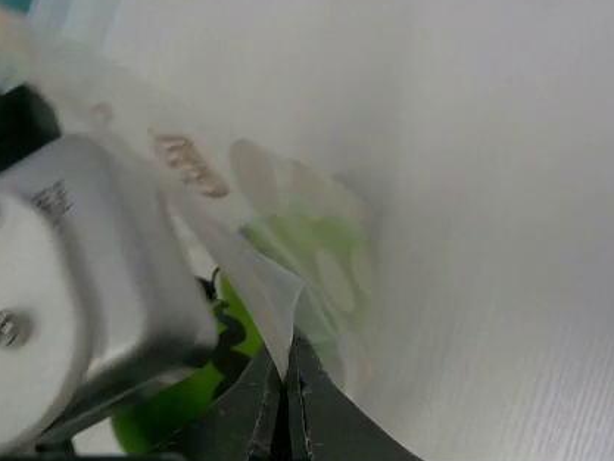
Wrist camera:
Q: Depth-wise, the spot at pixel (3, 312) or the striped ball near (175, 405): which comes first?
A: The spot at pixel (3, 312).
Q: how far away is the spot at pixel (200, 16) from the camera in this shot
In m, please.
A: 0.402m.
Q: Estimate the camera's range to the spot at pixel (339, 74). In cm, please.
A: 37.0cm.
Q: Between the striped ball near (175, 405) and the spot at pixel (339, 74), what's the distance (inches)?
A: 9.4in.
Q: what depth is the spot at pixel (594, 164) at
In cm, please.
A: 32.4cm.
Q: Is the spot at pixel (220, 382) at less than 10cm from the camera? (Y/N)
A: N.
